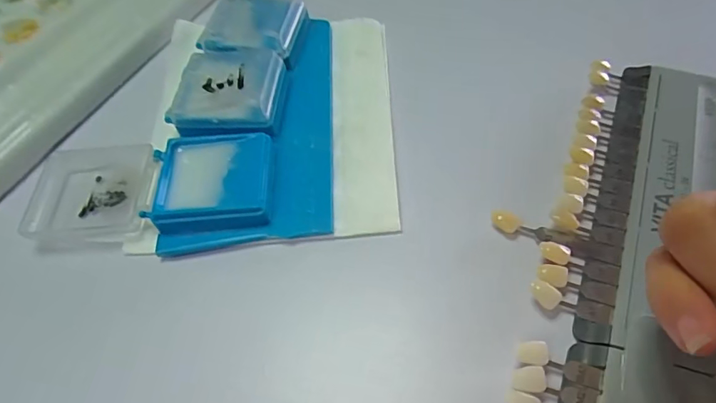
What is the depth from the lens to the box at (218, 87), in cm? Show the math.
Edge pixels: (173, 96), (283, 96)
Actual span parallel to the image plane ≈ 4.8 cm
Span in the image = 283 − 173 = 110 px
Focal length ≈ 470 px
Depth = focal length × actual span ÷ span in the image = 470 × 4.8 ÷ 110 = 20.5 cm
